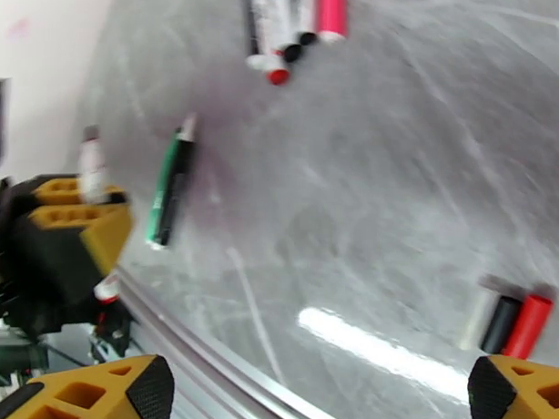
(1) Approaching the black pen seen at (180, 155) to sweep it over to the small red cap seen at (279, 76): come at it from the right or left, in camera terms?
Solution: Left.
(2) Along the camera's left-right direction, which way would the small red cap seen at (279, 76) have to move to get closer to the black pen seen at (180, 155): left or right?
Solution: Left.
